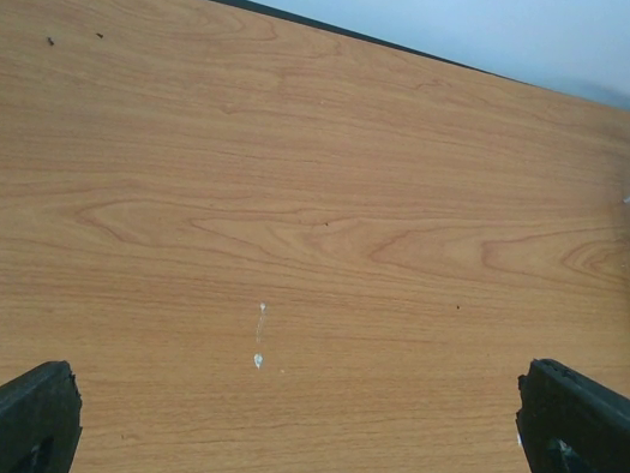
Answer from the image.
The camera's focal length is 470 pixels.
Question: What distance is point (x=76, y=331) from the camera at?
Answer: 0.262 m.

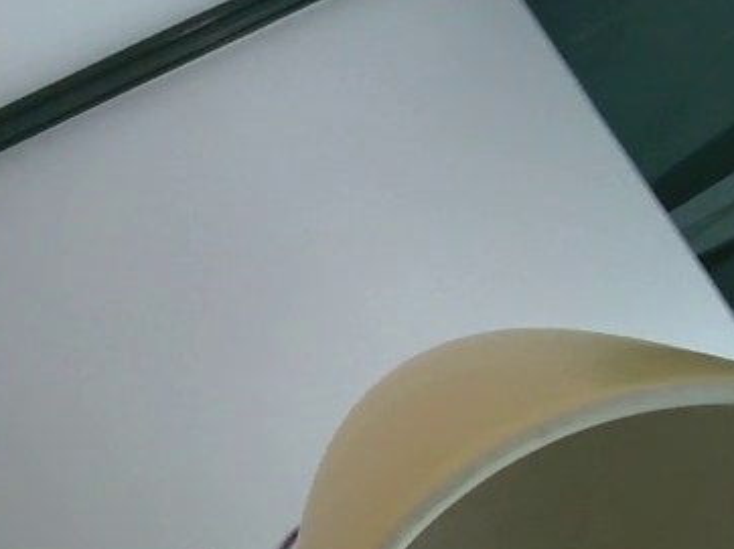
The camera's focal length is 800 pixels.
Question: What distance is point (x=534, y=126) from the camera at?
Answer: 0.923 m.

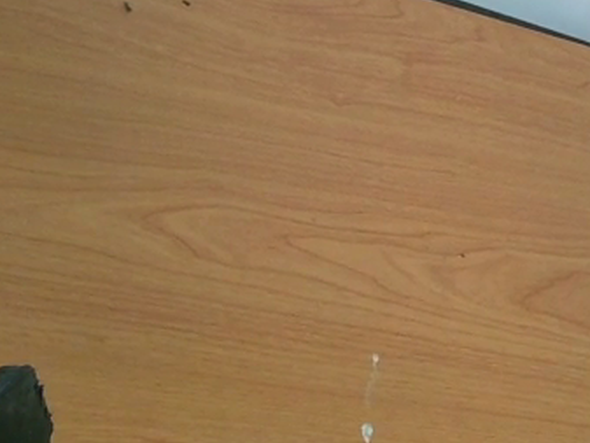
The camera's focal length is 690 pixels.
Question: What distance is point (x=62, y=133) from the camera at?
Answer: 0.345 m.

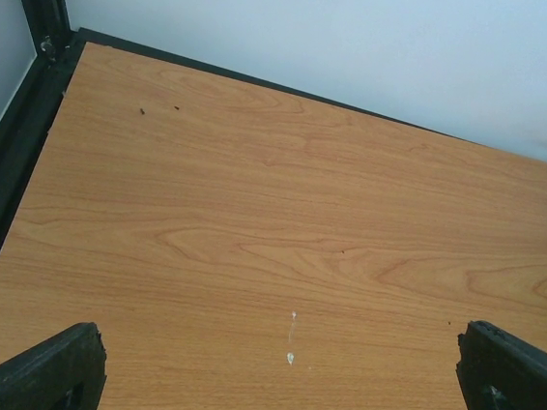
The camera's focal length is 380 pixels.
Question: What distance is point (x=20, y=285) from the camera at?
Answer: 0.262 m.

